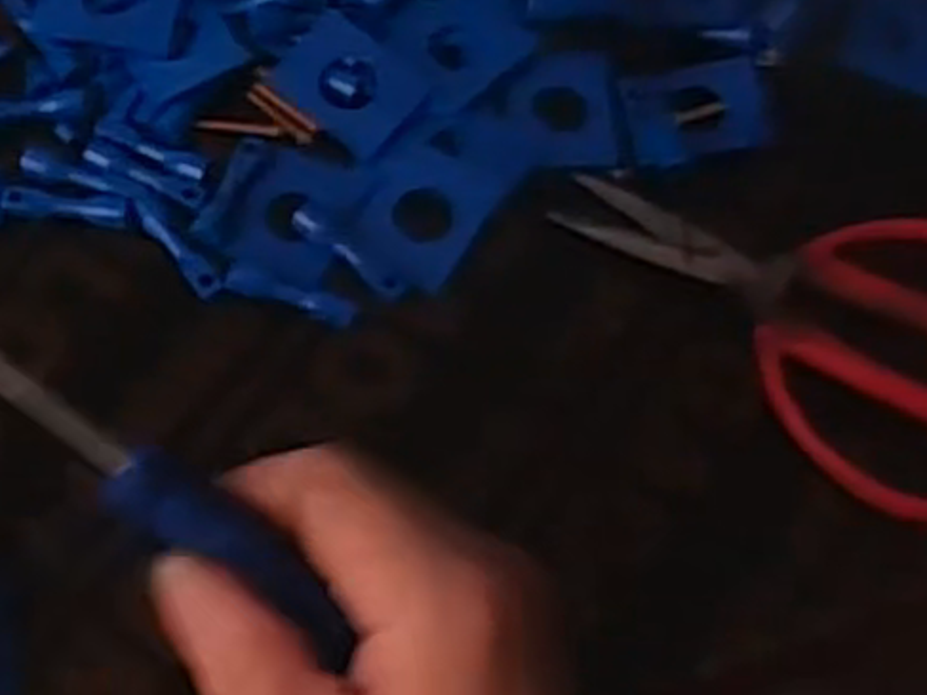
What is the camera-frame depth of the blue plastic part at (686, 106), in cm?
42.6
